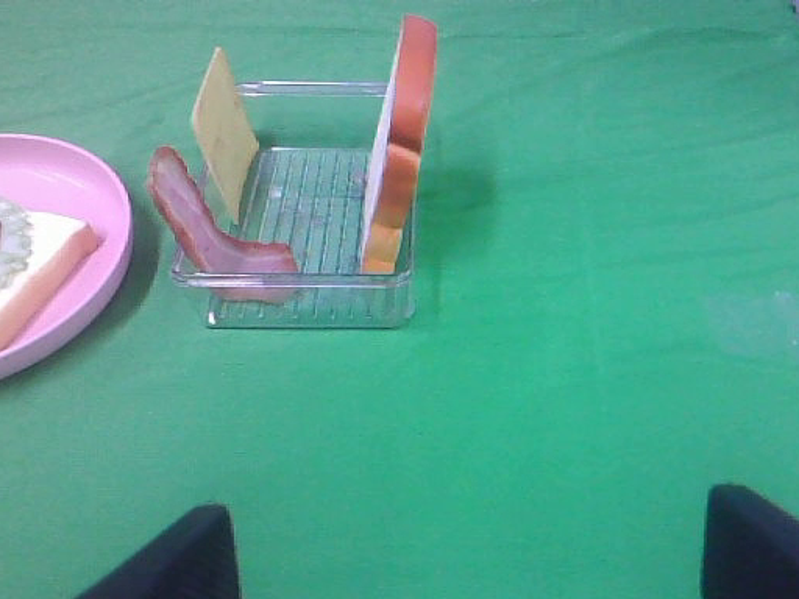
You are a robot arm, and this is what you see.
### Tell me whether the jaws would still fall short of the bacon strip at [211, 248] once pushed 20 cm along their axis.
yes

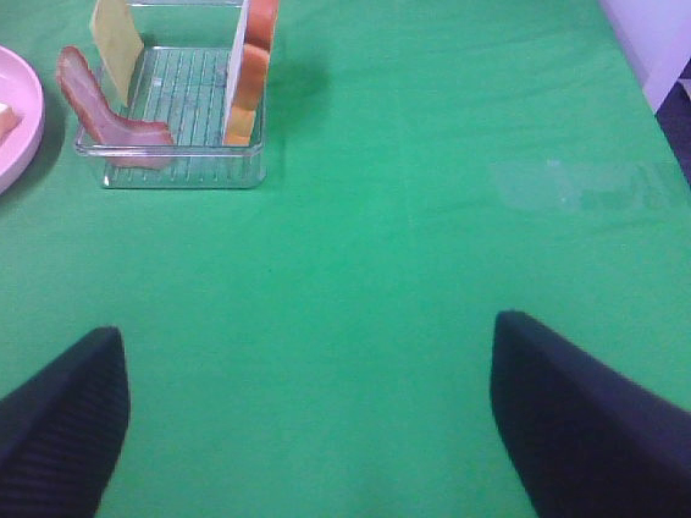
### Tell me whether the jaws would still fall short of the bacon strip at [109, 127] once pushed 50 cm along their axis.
no

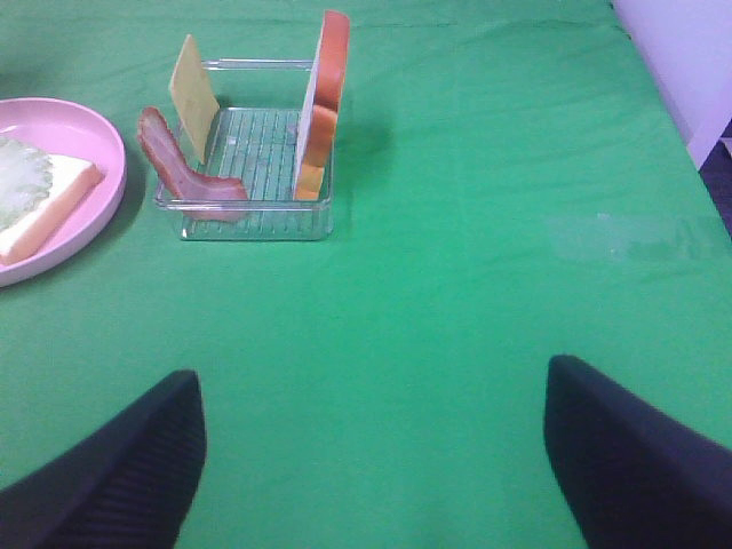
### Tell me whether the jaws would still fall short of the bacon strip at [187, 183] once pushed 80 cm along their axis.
no

